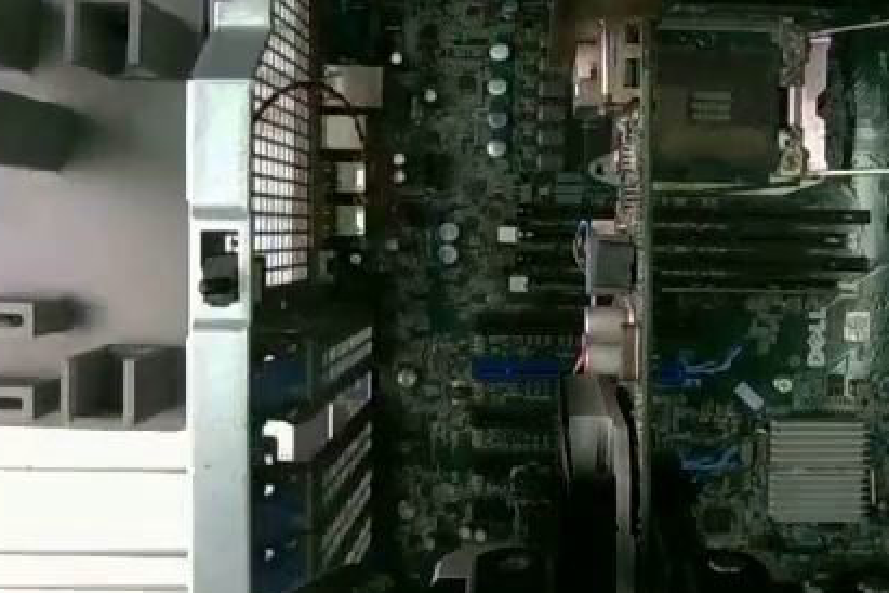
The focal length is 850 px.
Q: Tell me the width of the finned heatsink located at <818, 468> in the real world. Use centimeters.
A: 4.2
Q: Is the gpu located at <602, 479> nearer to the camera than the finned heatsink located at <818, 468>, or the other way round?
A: gpu
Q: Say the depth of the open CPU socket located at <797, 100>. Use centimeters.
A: 36.3
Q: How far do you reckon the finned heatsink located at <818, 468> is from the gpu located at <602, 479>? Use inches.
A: 10.2
